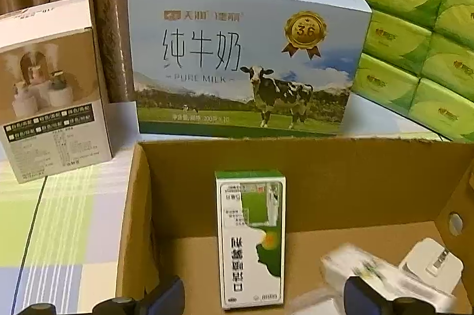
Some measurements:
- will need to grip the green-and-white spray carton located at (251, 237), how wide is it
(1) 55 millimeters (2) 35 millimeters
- 1
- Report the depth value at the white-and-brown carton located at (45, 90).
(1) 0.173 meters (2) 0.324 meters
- 2
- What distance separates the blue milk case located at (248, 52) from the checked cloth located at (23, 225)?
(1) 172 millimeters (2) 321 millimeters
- 2
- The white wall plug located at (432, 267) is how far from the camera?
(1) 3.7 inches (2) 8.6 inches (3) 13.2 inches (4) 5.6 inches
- 3
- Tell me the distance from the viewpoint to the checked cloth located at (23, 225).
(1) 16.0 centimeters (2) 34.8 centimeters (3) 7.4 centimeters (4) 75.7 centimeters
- 2
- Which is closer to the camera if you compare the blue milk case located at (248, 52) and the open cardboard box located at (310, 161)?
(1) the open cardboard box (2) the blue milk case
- 1
